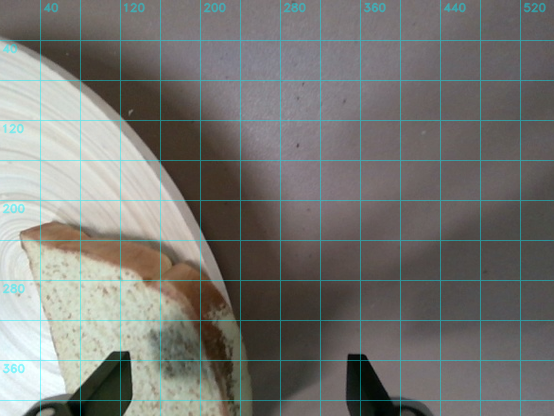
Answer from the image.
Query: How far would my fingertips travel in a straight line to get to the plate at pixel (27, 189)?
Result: About 6.0 in.
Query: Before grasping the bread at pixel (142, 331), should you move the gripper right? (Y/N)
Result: N.
